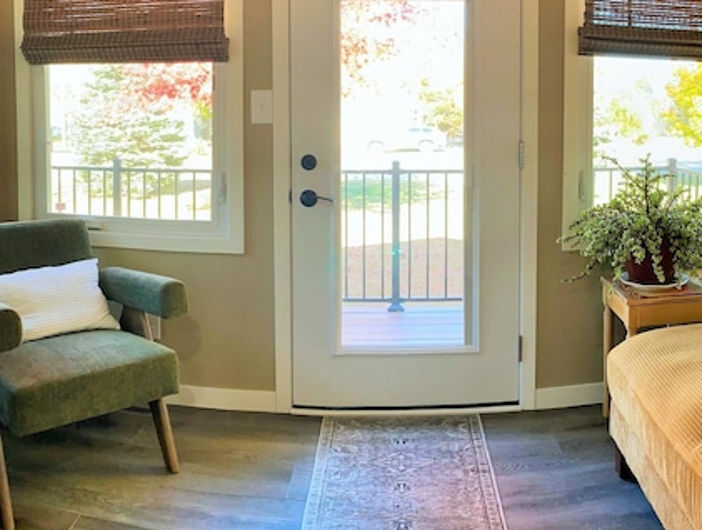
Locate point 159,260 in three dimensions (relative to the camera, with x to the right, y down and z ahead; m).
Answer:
(-0.78, -0.02, 2.89)

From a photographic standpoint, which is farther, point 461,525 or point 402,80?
point 402,80

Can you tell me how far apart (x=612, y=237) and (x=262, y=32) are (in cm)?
150

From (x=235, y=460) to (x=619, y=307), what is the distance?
1.46 m

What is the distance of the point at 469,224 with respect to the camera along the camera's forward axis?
2803mm

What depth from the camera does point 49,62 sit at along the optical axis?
2.80 m

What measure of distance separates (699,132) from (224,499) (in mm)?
2349

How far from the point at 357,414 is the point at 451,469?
525mm

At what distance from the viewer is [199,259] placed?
2852 mm

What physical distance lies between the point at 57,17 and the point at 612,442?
2662mm

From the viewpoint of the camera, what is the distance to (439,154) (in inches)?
109

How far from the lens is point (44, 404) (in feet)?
6.82

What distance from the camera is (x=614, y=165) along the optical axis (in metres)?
2.88

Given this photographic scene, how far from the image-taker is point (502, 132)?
8.93ft

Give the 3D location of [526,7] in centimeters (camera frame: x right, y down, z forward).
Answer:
(67, -99, 266)

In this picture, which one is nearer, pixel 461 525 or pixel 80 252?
pixel 461 525

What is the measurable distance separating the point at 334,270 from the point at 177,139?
2.72ft

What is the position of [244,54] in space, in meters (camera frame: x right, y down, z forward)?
(-0.41, -0.81, 2.68)

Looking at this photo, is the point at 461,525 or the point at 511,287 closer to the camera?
the point at 461,525

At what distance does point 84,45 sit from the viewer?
273 cm

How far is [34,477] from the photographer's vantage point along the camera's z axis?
2.37 m
